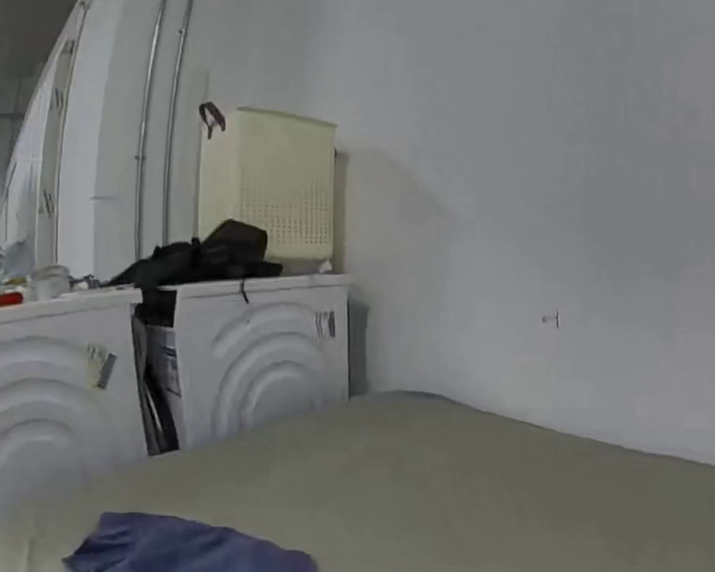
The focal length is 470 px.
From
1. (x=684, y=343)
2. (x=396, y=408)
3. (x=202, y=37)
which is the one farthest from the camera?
(x=202, y=37)

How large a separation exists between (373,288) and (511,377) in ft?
1.78

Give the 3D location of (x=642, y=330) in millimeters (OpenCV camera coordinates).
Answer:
(635, 74, 927)

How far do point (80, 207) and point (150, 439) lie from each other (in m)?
1.25

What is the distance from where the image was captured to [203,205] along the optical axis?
1408 mm

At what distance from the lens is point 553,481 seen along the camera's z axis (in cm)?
71.2

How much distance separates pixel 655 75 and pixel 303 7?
1.41 metres

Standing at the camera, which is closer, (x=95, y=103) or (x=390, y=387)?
(x=390, y=387)

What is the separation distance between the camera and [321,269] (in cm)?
150.0

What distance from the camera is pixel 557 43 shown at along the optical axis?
107.4 cm

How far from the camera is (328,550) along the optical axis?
532 mm

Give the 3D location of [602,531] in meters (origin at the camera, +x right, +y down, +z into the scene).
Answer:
(0.338, 0.333, 0.527)

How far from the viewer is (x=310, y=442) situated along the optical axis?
0.92 metres

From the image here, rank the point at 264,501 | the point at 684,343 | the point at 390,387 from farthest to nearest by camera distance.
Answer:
1. the point at 390,387
2. the point at 684,343
3. the point at 264,501

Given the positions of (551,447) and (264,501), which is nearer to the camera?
(264,501)

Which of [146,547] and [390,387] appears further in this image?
[390,387]

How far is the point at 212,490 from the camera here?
70.8cm

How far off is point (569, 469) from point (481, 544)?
1.081 feet

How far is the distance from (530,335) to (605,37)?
797mm

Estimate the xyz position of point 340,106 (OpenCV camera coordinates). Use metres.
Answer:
(-0.077, -0.638, 1.630)

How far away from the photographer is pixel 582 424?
1016 millimetres

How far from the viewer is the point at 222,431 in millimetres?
1089

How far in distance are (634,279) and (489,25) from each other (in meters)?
0.82
